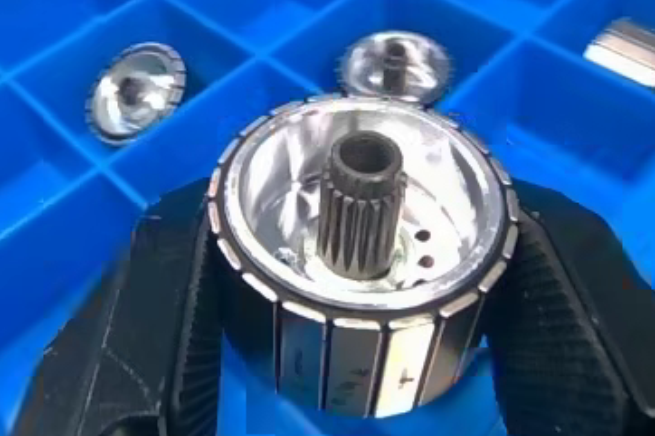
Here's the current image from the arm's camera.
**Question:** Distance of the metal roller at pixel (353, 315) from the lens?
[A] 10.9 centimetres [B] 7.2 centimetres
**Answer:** B

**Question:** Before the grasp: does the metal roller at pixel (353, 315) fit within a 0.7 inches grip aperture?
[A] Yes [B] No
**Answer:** B

